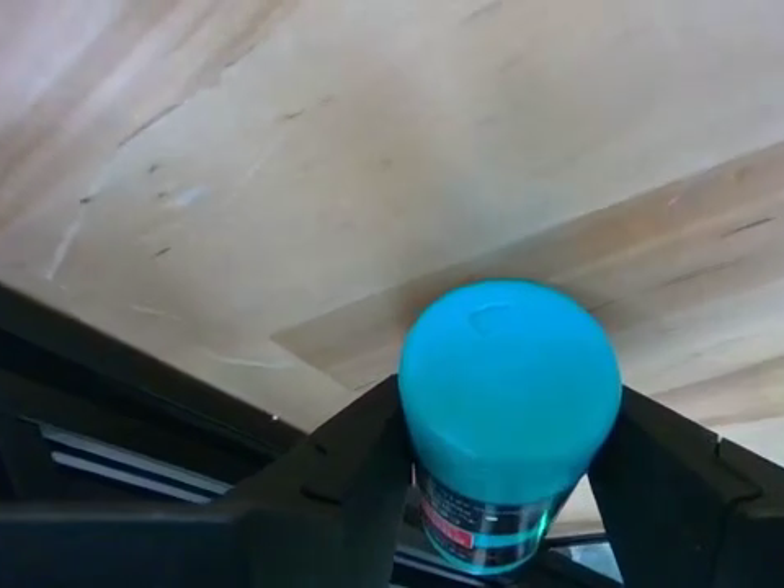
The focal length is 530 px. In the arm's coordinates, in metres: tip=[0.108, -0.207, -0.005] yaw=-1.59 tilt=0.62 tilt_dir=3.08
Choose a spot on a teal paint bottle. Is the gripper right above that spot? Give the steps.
Teal paint bottle: at (508, 409)
Going straight down, the gripper lands at: (499, 392)
Offset right in the picture ≈ -0.002 m
Offset up in the picture ≈ 0.033 m (as if seen from straight overhead; perspective puts the point's pixel below the landing spot)
Picture right, in the arm's axes = (cos(yaw), sin(yaw)) = (cos(-1.59), sin(-1.59)) = (-0.019, -1.000)
Picture up, in the arm's axes = (-sin(yaw), cos(yaw)) = (1.000, -0.019)
Move = offset right · picture right + offset up · picture up = -0.002 · (-0.019, -1.000) + 0.033 · (1.000, -0.019) = (0.033, 0.001) m
New position = tip + move = (0.108, -0.207) + (0.033, 0.001) = (0.141, -0.206) m
Length of the move = √(0.033² + 0.001²) = 0.033 m
Lined up (within 0.02 m)? 0.033 ≥ 0.02, so no
